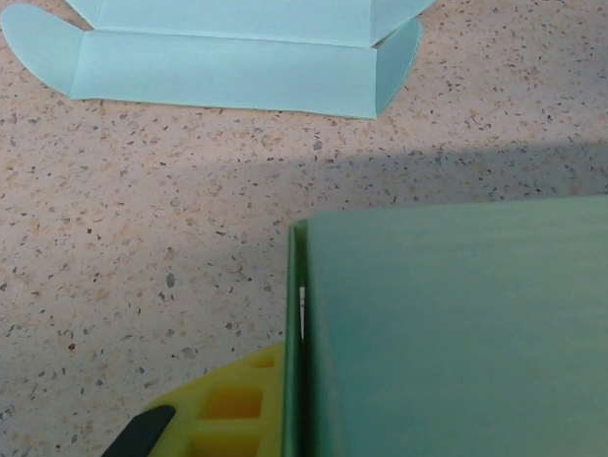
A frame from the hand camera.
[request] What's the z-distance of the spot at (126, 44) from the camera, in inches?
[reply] 7.4 inches.
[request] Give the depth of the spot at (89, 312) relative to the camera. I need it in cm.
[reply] 14.4 centimeters.
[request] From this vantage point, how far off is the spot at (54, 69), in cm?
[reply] 17.8 centimeters.
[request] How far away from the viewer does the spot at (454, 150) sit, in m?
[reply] 0.173 meters.
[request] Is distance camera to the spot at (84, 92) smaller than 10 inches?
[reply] Yes.
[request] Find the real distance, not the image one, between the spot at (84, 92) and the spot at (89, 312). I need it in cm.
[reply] 10.6 centimeters.
